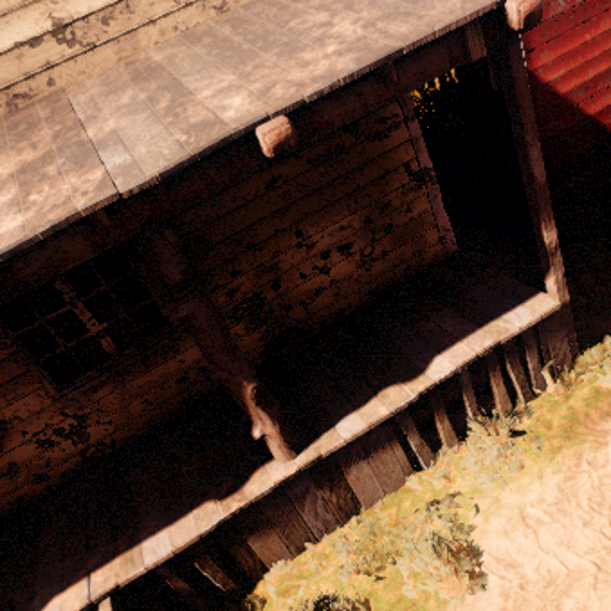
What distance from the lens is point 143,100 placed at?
181 inches

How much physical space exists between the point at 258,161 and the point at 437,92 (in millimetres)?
5678

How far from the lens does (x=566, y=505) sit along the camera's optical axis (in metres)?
4.65

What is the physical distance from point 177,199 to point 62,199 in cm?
66

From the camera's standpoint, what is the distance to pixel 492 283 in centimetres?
621

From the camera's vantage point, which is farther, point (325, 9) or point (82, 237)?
point (325, 9)

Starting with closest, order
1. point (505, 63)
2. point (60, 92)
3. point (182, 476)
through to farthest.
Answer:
1. point (505, 63)
2. point (60, 92)
3. point (182, 476)

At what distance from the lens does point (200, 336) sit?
4537 millimetres

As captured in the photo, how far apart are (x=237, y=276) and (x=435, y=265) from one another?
2432mm

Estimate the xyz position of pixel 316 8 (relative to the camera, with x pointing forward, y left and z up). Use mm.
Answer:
(4936, -129, 2335)

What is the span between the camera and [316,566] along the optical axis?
5.13 meters

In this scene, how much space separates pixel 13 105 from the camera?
5354 millimetres

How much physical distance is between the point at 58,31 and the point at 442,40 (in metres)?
3.18

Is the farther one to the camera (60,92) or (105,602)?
(60,92)

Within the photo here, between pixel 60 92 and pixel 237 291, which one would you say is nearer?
pixel 60 92

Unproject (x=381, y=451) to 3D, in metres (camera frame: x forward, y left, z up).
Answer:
(5.41, -0.75, -1.43)

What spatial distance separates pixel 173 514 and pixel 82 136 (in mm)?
3212

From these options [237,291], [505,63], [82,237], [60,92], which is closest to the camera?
[82,237]

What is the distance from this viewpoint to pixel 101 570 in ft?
16.5

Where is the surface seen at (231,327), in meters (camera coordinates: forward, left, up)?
(6.59, 0.78, -0.28)

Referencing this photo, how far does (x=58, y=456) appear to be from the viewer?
6420 mm

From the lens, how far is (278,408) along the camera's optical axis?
16.6 feet

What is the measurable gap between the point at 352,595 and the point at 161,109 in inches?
164
